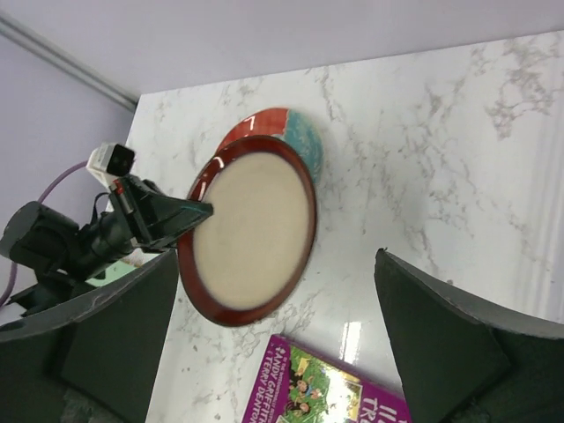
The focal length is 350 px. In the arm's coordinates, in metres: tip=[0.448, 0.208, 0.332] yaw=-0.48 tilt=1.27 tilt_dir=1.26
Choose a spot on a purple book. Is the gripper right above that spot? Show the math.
Purple book: at (300, 388)
Where the gripper would land: (408, 309)
Offset right in the picture ≈ -0.136 m
Offset up in the picture ≈ -0.088 m
Picture right, in the arm's axes = (cos(yaw), sin(yaw)) = (cos(-0.48), sin(-0.48)) = (0.887, -0.462)
Picture up, in the arm's axes = (-sin(yaw), cos(yaw)) = (0.462, 0.887)
Move = offset right · picture right + offset up · picture up = -0.136 · (0.887, -0.462) + (-0.088) · (0.462, 0.887) = (-0.161, -0.015) m
Target = tip + move = (0.448, 0.208) + (-0.161, -0.015) = (0.287, 0.193) m
Length of the move = √((-0.161)² + (-0.015)²) = 0.162 m
Lined up (within 0.02 m)? 0.162 ≥ 0.02, so no
